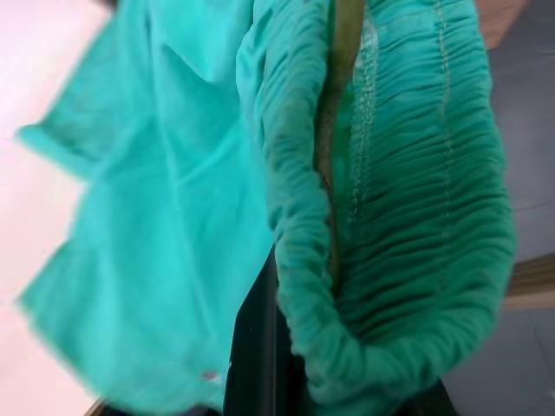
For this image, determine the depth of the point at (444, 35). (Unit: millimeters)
I'd estimate 93 millimeters.
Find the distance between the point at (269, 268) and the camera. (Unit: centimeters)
Maybe 6.6 centimeters.
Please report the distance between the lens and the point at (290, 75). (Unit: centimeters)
Its depth is about 6.6 centimeters.
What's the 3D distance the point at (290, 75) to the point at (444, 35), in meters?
It's about 0.055 meters.
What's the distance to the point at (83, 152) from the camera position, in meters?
Roughly 0.252 meters from the viewpoint.
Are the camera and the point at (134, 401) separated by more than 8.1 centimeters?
yes
